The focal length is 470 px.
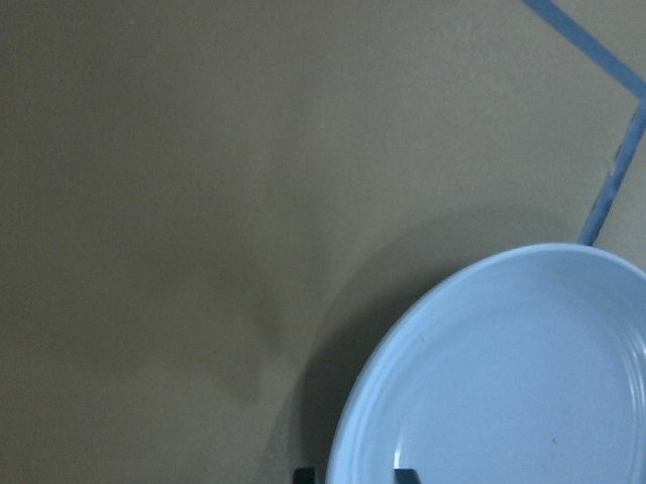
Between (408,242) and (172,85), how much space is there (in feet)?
0.376

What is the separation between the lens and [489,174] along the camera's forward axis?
215mm

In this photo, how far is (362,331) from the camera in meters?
0.202

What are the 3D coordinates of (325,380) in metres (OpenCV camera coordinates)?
(0.001, 0.057, 0.198)

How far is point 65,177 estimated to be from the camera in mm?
167

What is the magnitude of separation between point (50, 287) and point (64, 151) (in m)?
0.049

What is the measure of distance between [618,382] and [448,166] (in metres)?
0.144

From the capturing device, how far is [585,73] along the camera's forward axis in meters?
0.228

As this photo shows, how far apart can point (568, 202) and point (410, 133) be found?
0.090 m

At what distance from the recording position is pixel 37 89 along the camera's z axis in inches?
6.35

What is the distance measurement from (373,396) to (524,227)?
107 mm

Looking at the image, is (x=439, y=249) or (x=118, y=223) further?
(x=439, y=249)

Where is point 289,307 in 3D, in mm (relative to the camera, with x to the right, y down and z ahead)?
(-14, 26, 193)

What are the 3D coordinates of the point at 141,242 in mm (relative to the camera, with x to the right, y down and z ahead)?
(-68, -1, 175)

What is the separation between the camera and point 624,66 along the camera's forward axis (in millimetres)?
234

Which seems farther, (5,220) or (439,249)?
(439,249)

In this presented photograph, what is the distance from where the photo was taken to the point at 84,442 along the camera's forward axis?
173mm

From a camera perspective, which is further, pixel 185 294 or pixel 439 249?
pixel 439 249

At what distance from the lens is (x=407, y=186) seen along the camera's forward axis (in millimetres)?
204

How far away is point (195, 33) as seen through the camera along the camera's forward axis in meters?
0.175

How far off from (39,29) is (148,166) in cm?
5.7
